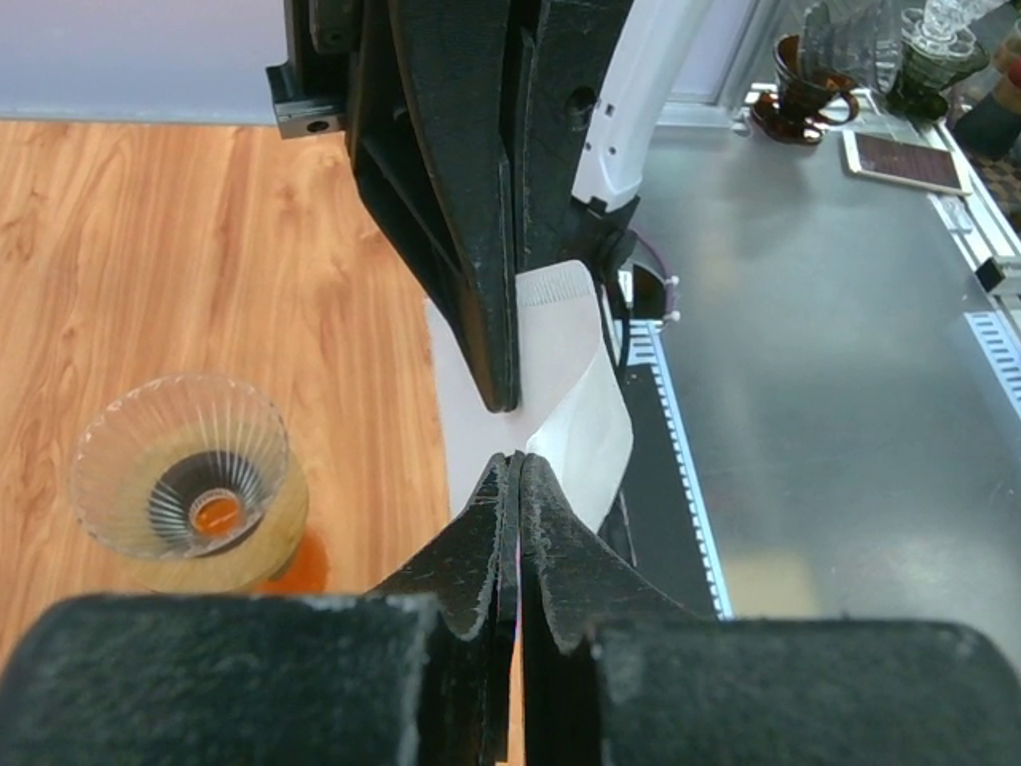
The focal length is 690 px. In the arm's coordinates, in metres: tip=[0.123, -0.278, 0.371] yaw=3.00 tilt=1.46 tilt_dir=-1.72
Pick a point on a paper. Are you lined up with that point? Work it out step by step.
Paper: pixel (565, 426)
Where the gripper would land if it went straight down: (470, 712)
Offset right in the image: about 0.011 m
Offset up in the image: about 0.014 m
Image right, in the arm's axes = (cos(yaw), sin(yaw)) = (cos(3.00), sin(3.00)) = (-0.990, 0.141)
Image up, in the arm's axes = (-sin(yaw), cos(yaw)) = (-0.141, -0.990)
Move = offset right * image right + offset up * image up = 0.011 * (-0.990, 0.141) + 0.014 * (-0.141, -0.990) = (-0.013, -0.012) m
Goal = tip + move = (0.123, -0.278) + (-0.013, -0.012) = (0.110, -0.290) m
Distance to move = sqrt((-0.013)^2 + (-0.012)^2) = 0.018 m
Lined up (within 0.02 m)? 0.018 < 0.02, so yes
